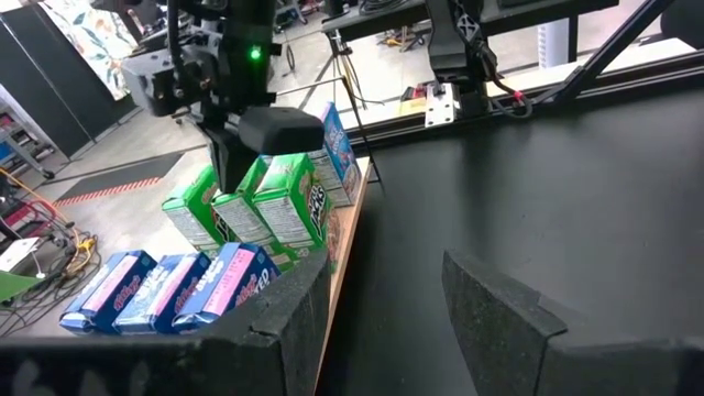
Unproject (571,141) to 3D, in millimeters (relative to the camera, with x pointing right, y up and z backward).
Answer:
(307, 85, -502)

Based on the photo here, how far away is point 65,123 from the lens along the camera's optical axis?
4798 millimetres

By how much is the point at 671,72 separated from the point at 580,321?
2.266ft

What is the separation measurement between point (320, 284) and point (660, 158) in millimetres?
510

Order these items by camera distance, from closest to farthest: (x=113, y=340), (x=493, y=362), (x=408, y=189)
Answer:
(x=113, y=340) < (x=493, y=362) < (x=408, y=189)

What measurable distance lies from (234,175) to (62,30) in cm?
606.6

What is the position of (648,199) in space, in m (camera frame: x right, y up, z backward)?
(0.322, 0.002, -0.386)

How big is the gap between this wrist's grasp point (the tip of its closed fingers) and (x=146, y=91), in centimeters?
22.6

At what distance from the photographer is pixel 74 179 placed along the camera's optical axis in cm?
420.1

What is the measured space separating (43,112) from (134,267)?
5.90m

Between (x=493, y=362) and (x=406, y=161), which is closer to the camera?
(x=493, y=362)

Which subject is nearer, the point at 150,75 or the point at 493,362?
the point at 493,362

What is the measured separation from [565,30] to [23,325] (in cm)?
332.5

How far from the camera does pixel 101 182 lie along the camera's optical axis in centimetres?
379.6

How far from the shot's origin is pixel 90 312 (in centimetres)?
27.6

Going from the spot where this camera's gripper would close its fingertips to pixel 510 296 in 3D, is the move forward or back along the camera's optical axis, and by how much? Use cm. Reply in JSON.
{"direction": "back", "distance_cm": 3.7}

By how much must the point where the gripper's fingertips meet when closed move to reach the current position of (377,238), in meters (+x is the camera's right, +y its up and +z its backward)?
(0.020, -0.030, -0.372)

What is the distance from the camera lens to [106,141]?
509.3 cm

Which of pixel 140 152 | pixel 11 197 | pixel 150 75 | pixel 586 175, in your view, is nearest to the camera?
pixel 150 75

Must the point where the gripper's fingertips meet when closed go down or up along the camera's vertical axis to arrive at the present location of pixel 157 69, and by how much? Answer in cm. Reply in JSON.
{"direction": "up", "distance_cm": 10.9}

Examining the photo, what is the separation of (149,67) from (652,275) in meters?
0.45

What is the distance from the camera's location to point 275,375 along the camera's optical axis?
57 mm

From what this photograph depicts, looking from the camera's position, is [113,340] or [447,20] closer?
[113,340]

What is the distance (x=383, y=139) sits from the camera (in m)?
0.66

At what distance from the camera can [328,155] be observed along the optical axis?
1.411 ft

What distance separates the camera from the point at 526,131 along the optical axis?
55.5 cm

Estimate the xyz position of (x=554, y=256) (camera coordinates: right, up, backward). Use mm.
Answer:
(209, -58, -371)
